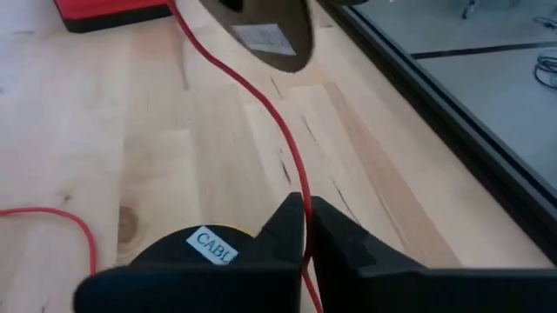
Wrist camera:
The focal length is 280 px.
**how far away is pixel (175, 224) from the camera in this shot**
Depth: 15.6 cm.

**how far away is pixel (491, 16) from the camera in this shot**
Depth: 232.0 cm.

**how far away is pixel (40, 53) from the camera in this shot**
Depth: 25.3 cm.

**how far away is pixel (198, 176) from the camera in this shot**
Depth: 17.8 cm.

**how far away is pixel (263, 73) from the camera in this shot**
Depth: 25.6 cm.

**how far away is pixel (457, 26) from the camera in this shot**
Depth: 214.1 cm.

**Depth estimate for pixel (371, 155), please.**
About 20.0 cm from the camera.

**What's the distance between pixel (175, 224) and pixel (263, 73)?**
I get 15.8 cm.

